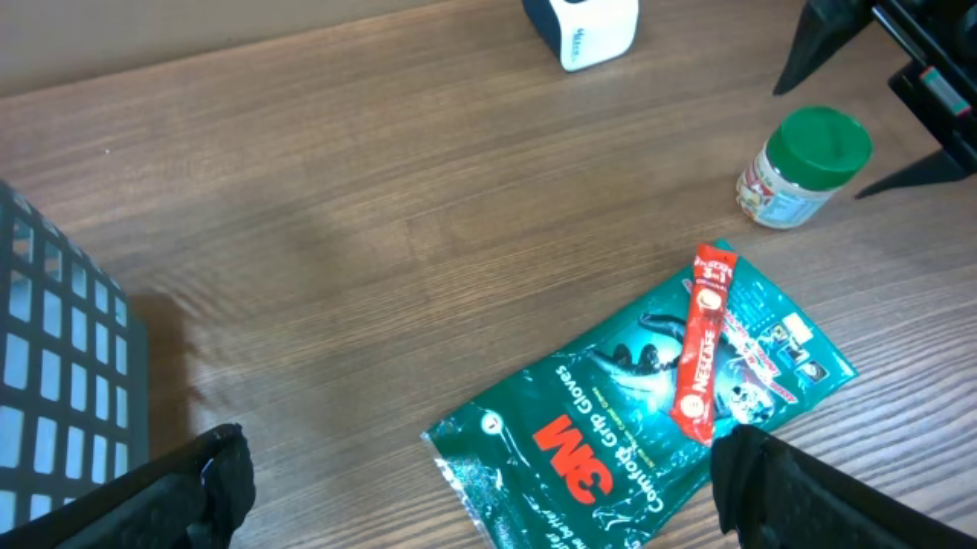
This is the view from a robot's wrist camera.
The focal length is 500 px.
On a mirror-reversed display of this view, which side of the green pouch near (571, 464) would the green lid near (819, 145) show up on, left or right? Left.
Answer true or false: in the wrist camera view, the gripper is to the right of the green pouch near (571, 464). False.
